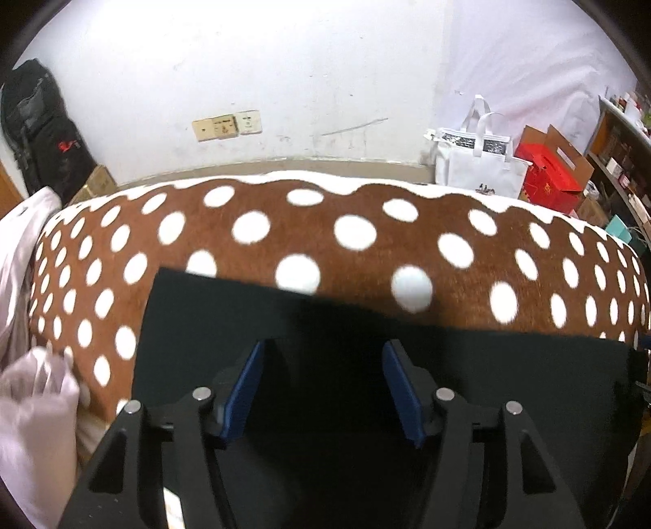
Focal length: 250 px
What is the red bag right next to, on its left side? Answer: A white tote bag
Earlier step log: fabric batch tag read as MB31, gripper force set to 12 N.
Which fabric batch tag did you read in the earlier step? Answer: The fabric batch tag was MB31.
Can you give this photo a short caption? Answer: Black cloth on a polka-dot blanket
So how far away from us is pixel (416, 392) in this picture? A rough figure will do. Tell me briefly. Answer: Roughly 8 cm from the viewpoint.
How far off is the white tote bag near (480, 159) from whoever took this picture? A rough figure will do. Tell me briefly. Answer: 52 cm.
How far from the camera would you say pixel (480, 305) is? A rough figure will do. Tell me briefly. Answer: Looks like 13 cm.
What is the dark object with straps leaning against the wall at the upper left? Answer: It is a black backpack.
